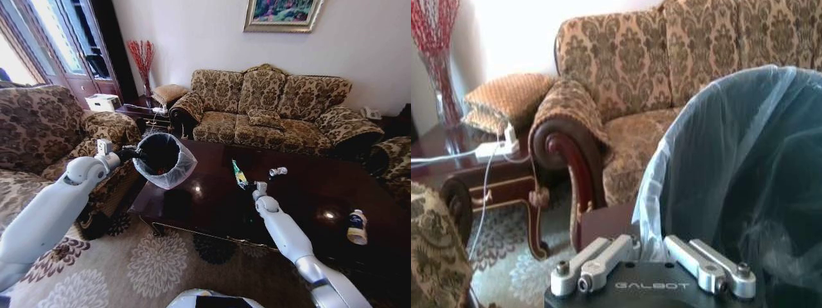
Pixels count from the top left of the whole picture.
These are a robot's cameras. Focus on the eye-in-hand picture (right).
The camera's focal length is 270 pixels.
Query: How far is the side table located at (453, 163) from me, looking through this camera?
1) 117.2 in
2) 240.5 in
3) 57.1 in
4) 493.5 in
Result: 3
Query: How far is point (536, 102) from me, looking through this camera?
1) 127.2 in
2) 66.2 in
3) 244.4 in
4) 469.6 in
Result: 2
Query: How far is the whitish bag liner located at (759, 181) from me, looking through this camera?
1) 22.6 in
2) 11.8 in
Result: 2
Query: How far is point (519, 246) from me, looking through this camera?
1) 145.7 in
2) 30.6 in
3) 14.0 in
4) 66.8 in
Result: 4
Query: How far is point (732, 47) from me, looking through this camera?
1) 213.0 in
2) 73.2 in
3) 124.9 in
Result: 2
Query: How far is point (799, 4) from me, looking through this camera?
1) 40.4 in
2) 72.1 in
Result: 2
